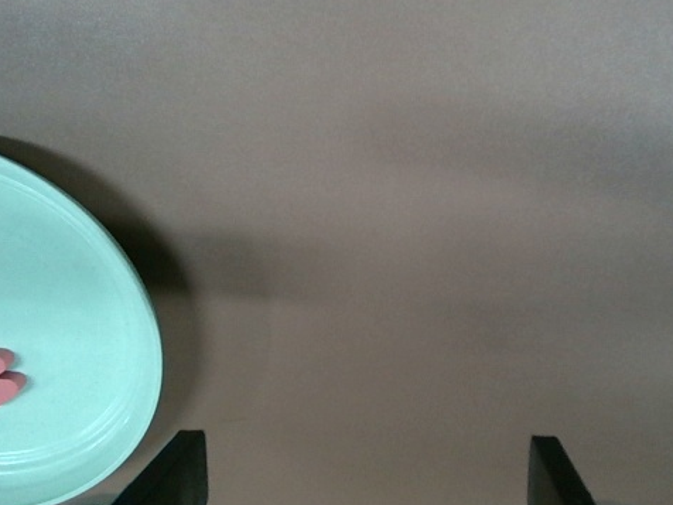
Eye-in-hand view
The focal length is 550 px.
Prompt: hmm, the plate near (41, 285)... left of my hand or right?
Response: For the plate near (41, 285), it's left.

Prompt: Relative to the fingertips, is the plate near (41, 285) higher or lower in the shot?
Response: The plate near (41, 285) is higher in the shot.

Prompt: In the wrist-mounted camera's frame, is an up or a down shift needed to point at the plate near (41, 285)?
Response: I'd say up.

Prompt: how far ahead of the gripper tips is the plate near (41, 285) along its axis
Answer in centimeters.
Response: Approx. 10.7 cm.

